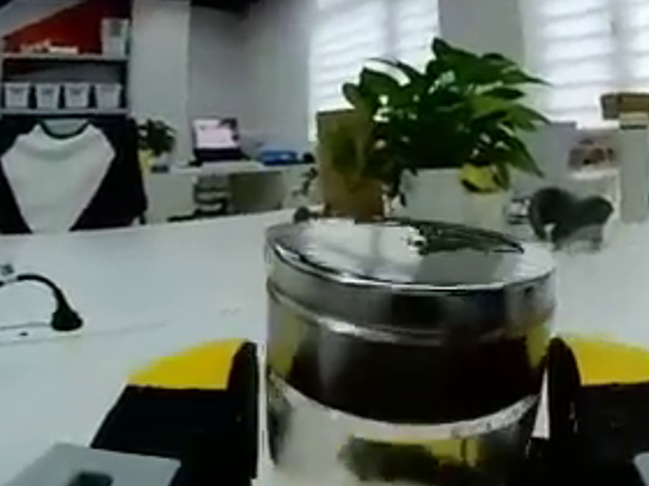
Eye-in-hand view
Could you check if pixel column 457, row 420 is closer to the camera than 0.1 m? True or false? True
Could you check if pixel column 531, row 172 is closer to the camera than 0.4 m? True or false? False
Could you check if pixel column 622, row 283 is closer to the camera than 0.2 m? True or false? False
Could you check if pixel column 453, row 362 is closer to the camera than 0.2 m? True or false? True
